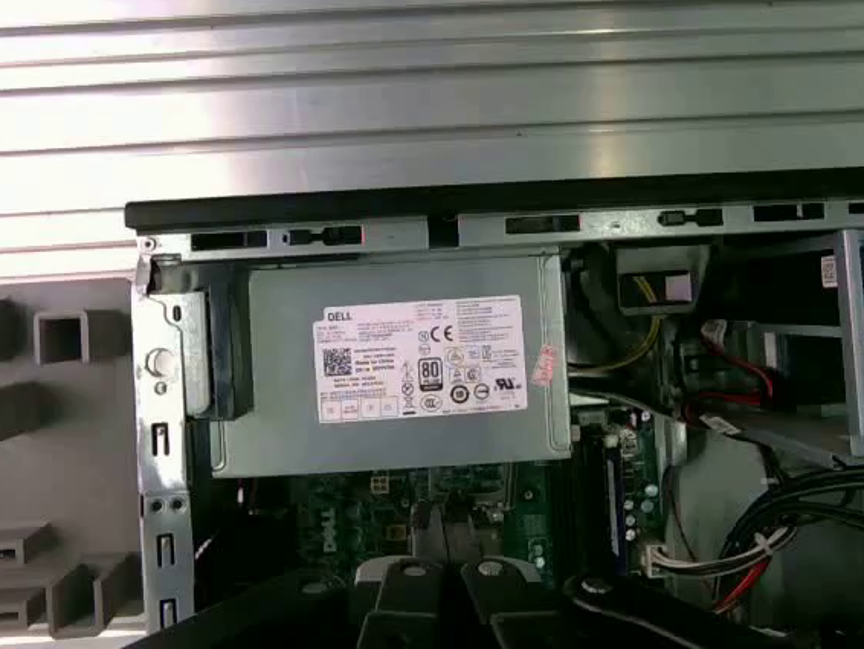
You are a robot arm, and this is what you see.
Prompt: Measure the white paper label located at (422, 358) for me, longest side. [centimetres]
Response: 7.7

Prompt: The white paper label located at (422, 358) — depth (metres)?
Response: 0.224

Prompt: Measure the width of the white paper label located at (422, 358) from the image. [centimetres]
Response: 4.2

